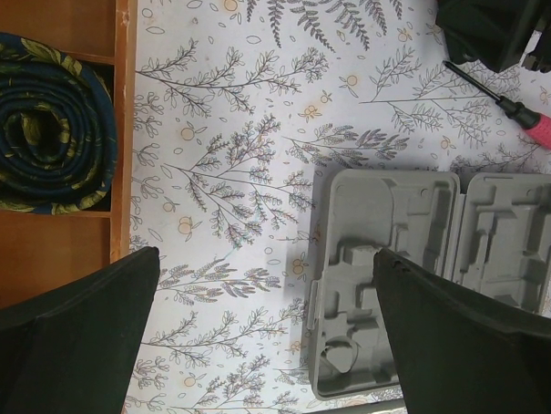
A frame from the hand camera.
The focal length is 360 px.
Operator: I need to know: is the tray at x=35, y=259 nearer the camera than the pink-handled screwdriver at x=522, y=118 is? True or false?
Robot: True
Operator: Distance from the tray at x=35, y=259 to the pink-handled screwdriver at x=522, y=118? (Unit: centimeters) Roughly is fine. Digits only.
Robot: 41
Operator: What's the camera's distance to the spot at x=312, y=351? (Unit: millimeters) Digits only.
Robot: 308
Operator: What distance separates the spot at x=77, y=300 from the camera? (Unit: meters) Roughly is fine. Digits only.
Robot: 0.09
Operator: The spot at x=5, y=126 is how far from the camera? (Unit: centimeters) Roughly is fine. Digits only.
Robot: 19
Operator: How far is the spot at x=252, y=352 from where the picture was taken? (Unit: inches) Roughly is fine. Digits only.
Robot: 12
